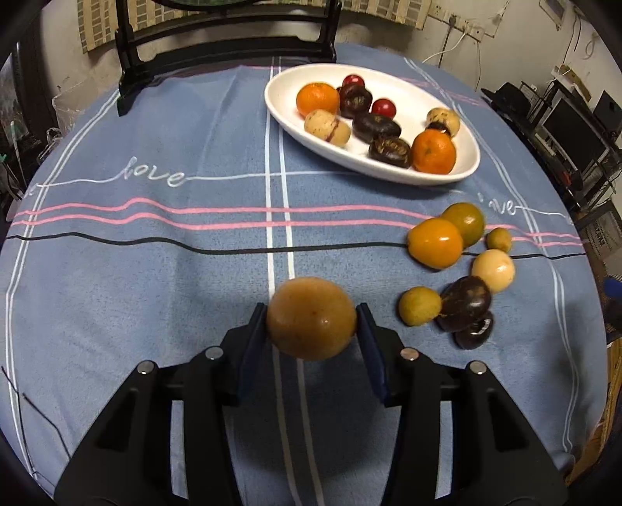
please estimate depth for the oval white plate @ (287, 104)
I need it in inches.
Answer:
9.0 in.
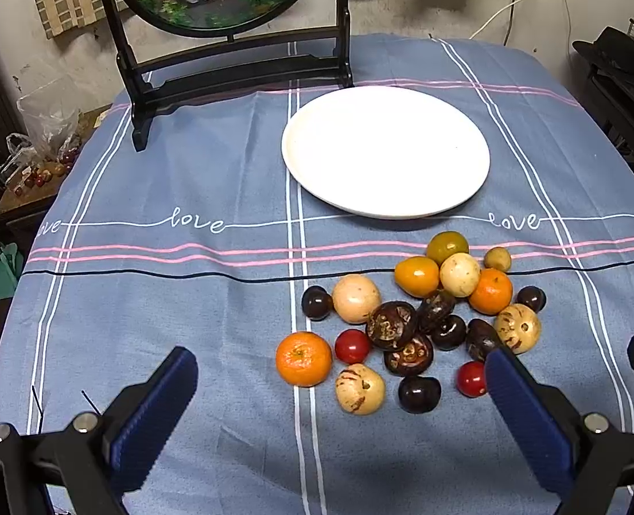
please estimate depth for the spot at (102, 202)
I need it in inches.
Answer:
16.5 in.
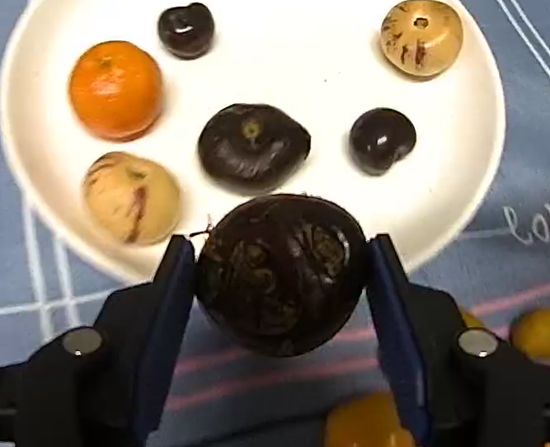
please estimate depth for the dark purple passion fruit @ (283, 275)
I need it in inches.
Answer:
4.6 in.
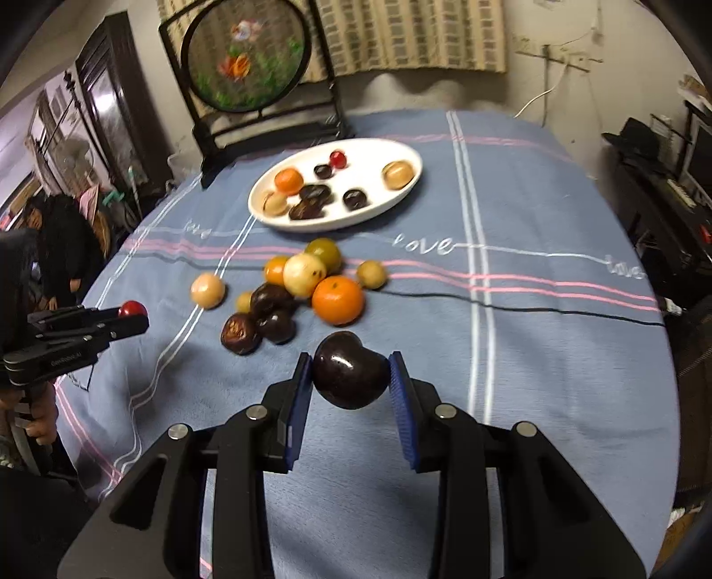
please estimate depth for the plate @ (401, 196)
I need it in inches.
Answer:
11.9 in.
